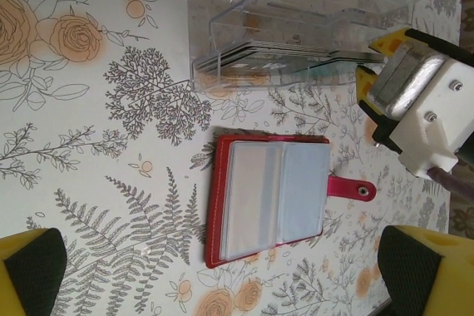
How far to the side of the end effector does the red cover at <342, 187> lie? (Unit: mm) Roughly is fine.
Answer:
132 mm to the right
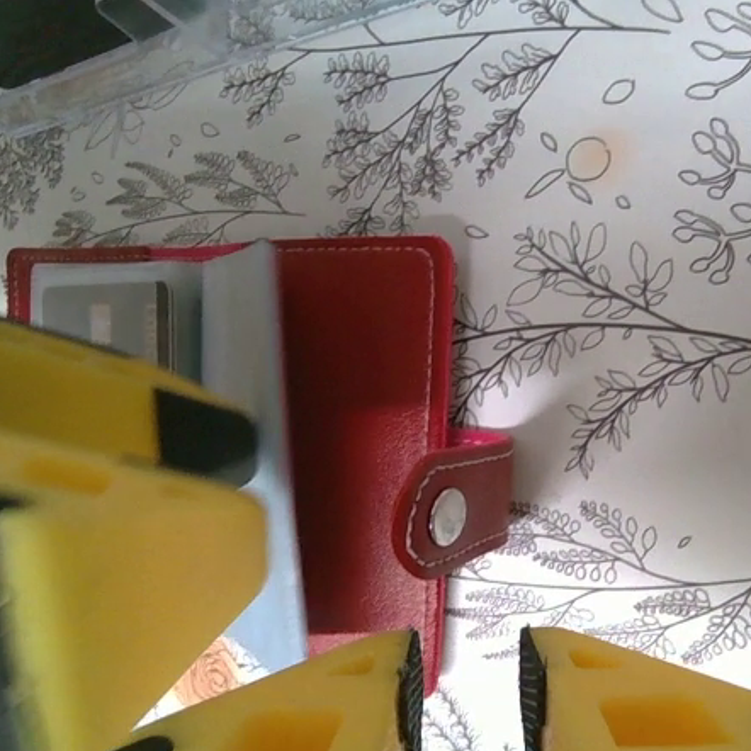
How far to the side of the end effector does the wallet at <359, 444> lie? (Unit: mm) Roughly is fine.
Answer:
24 mm to the left
